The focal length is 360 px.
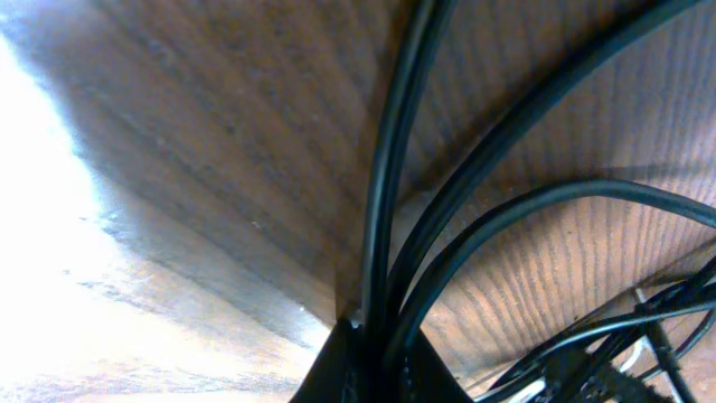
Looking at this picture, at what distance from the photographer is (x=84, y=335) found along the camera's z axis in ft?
0.23

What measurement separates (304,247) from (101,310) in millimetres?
39

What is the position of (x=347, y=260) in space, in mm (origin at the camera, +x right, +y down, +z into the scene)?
(-3, 12, 77)

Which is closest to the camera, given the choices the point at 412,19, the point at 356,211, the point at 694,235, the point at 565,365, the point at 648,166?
the point at 412,19

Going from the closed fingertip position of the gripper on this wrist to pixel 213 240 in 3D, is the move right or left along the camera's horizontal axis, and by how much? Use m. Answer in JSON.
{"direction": "left", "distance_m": 0.025}

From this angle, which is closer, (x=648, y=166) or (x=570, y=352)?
(x=648, y=166)

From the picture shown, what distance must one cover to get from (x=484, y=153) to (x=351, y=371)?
0.05 meters

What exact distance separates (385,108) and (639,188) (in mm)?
80

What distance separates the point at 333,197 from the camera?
0.06 metres

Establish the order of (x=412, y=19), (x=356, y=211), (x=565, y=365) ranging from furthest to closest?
(x=565, y=365) > (x=356, y=211) > (x=412, y=19)

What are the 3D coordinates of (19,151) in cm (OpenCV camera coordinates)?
(-4.1, -0.6, 4.3)

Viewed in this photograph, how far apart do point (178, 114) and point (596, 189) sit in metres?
0.09

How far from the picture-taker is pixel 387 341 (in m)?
0.07

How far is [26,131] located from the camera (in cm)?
4.2

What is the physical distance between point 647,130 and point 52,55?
4.12 inches

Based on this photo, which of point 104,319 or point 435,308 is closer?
point 104,319

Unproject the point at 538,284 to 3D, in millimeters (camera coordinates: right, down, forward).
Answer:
(59, 27, 120)

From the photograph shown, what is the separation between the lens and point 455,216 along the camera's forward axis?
0.259 feet

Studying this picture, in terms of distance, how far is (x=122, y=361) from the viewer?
0.259ft

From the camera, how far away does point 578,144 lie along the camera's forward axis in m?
0.07

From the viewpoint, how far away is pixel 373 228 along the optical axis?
64 millimetres

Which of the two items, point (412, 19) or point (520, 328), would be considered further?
point (520, 328)

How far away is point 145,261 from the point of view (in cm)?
6.1

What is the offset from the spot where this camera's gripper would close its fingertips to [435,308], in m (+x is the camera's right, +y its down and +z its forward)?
(0.023, -0.003, 0.012)

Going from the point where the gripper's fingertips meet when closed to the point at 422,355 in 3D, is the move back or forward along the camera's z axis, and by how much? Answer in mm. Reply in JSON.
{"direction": "back", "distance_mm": 30}

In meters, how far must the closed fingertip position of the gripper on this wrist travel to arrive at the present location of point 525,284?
0.06
